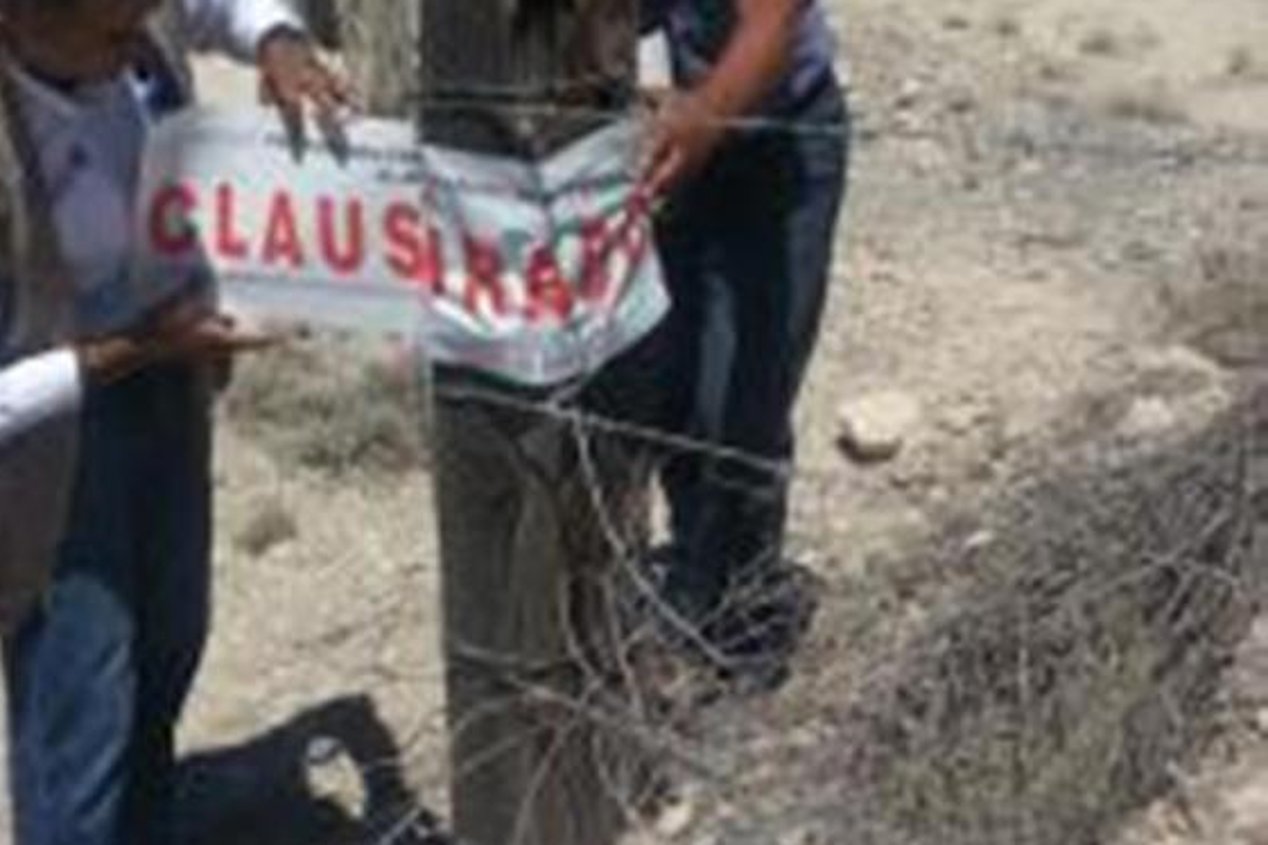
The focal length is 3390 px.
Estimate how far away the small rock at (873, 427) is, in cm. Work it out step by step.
Endpoints: (836, 427), (919, 427)
Actual span ≈ 15.6 cm
Span in pixels = 919 − 836 = 83 px
Distance = focal length × actual span / span in pixels = 3390 × 15.6 / 83 = 637.2 cm
